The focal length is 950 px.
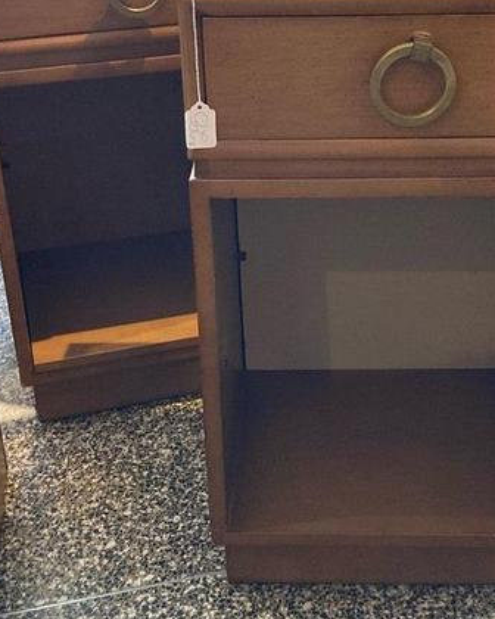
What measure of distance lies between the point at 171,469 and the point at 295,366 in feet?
0.76

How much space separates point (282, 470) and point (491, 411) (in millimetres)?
305

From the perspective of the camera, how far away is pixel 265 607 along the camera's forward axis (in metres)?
1.15

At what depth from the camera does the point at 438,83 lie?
2.75 feet

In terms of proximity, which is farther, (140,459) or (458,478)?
(140,459)

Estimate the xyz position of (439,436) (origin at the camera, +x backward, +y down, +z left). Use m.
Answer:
(-1.25, 0.17, -0.25)

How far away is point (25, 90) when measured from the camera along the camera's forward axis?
154 centimetres

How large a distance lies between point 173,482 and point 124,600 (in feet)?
0.72

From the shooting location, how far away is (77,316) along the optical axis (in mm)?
1538

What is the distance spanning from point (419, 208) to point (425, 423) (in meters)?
0.29

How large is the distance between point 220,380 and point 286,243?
0.27 m

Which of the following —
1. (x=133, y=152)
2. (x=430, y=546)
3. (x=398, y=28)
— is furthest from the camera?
(x=133, y=152)

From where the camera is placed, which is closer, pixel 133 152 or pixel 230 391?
pixel 230 391

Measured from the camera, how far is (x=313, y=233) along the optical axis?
1.24 metres

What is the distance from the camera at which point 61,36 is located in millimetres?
1223

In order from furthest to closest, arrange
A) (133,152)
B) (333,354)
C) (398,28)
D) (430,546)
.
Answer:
(133,152), (333,354), (430,546), (398,28)

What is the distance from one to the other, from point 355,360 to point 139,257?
1.65ft

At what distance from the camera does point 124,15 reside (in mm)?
1226

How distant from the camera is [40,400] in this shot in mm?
1470

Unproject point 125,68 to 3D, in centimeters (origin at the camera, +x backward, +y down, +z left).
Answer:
(-126, -32, 16)

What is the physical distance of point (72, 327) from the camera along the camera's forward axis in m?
1.51

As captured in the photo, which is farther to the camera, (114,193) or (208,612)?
(114,193)

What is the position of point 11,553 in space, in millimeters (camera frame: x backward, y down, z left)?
(-1247, 315, 305)
